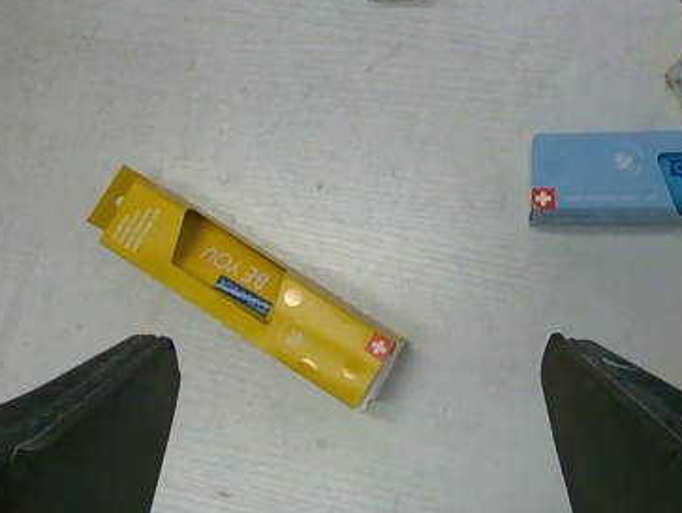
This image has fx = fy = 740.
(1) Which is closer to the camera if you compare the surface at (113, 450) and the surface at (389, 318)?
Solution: the surface at (113, 450)
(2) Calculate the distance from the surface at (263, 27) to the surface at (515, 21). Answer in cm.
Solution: roughly 13.8 cm
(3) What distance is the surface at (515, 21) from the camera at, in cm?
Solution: roughly 38.3 cm
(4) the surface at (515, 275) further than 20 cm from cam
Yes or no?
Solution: yes
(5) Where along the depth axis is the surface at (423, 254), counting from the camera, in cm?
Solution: roughly 37.5 cm
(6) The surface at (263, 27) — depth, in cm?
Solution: roughly 41.4 cm
